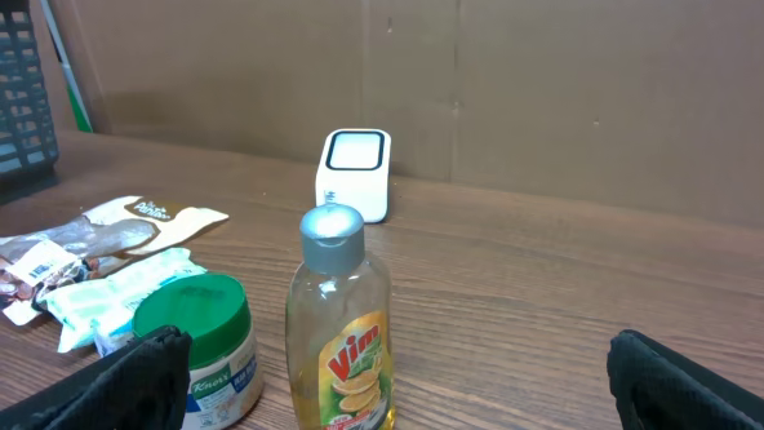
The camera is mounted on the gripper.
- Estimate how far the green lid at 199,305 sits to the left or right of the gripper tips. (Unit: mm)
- Left: 133 mm.
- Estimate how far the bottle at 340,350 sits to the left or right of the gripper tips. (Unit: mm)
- Left: 36 mm.
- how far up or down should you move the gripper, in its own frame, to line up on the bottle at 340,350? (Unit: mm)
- Down: 88 mm.
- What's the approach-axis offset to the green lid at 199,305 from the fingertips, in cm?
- 13.7 cm.
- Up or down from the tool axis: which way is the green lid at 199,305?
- Down.
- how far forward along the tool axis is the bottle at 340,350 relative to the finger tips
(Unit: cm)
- 8.8 cm.
